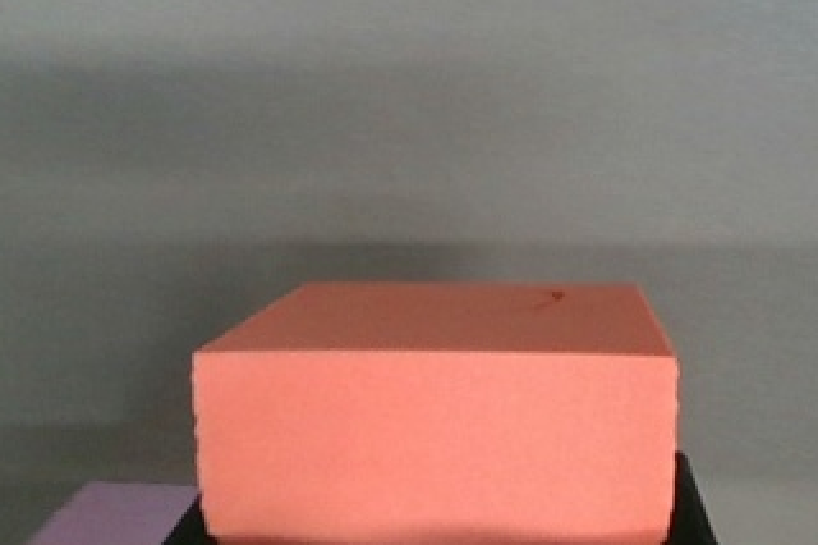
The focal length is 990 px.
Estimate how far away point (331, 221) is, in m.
0.26
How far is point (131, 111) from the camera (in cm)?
25.6
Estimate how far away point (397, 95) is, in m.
0.25
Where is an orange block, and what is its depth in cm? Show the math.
Position in the image: (440, 464)
Edges: (208, 515), (668, 515)
Span in pixels = 668 - 208 = 460 px
True span ≈ 6.1 cm
Distance = focal length · true span / span in pixels = 990 · 6.1 / 460 = 13.1 cm
